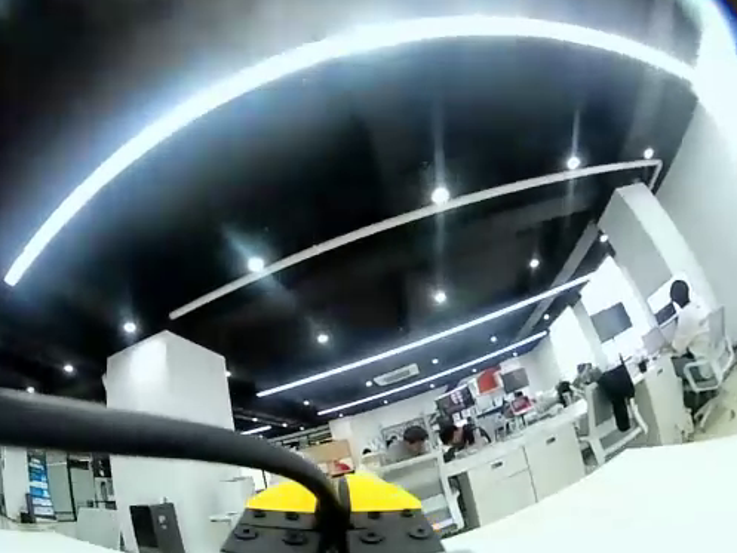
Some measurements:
What depth does the camera see the spot at <332, 331> at? (Unit: meters) Digits only. -> 4.08
Compared to the spot at <567, 417>, how much farther from the lens is the spot at <307, 326>? (Unit: meters) Digits only. -> 2.02
What depth would a depth sensor at the camera report for the spot at <275, 171>? (Unit: meters) Digits only. -> 2.11
At what distance from the camera does the spot at <568, 233> appear? (Unit: meters) Digits only. -> 3.81
What distance separates the spot at <383, 194> from the spot at <332, 331>? (Unit: meters) Digits only. -> 2.14
How far is the spot at <190, 322> from where the picture was taken? (Unit: meters) Digits only. -> 3.11
How far is the spot at <383, 194> from me, looking through this camera? (Unit: meters) Digits only. -> 2.60
